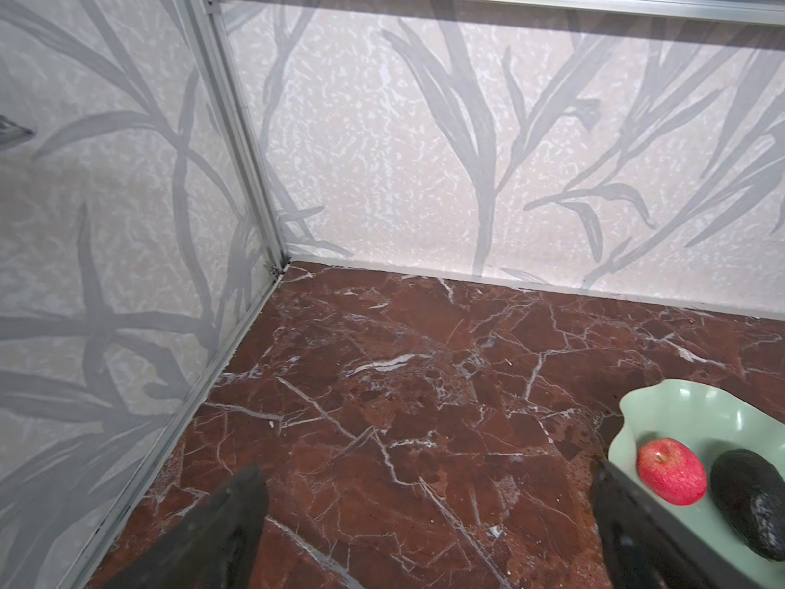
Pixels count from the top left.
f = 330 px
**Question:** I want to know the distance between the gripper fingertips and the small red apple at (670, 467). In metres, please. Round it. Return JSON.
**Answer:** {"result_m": 0.37}

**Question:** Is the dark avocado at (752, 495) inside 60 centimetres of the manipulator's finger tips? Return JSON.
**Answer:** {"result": true}

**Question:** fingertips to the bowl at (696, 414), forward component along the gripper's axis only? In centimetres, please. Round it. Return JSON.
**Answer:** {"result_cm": 23}

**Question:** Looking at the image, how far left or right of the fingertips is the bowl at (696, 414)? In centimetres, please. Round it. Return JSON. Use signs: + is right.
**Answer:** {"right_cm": 32}

